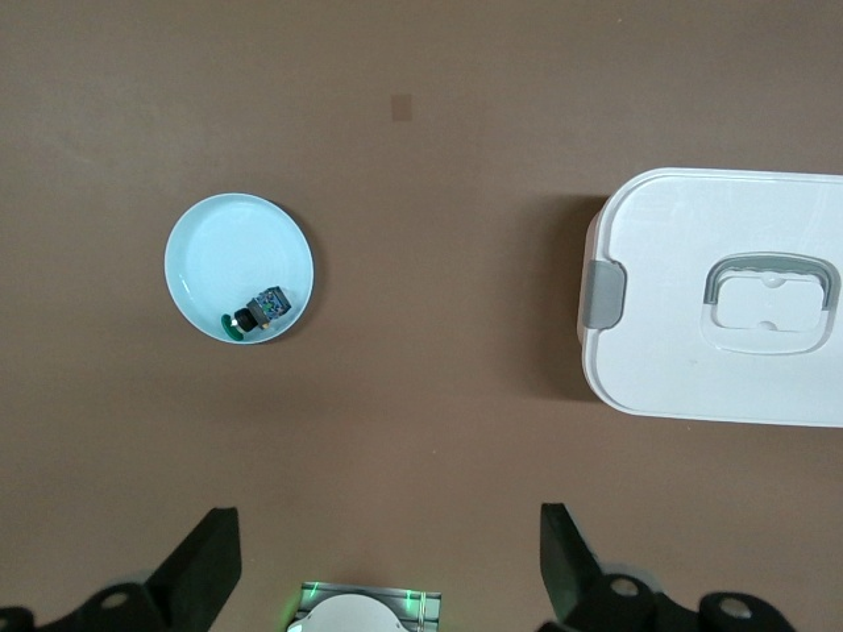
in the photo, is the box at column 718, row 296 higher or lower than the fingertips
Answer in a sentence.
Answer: The box at column 718, row 296 is higher in the photo.
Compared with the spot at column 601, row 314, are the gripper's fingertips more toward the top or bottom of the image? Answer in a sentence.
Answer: The gripper's fingertips are nearer the bottom of the image than the spot at column 601, row 314.
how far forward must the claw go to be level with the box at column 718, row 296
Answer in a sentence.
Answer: The approach-axis offset between the TCP and the box at column 718, row 296 is 316 mm.
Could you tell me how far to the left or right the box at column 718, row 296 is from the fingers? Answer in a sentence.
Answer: The left/right gap between the gripper fingers and the box at column 718, row 296 measures 283 mm right.
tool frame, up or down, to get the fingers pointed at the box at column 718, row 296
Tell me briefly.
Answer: The gripper should go up.
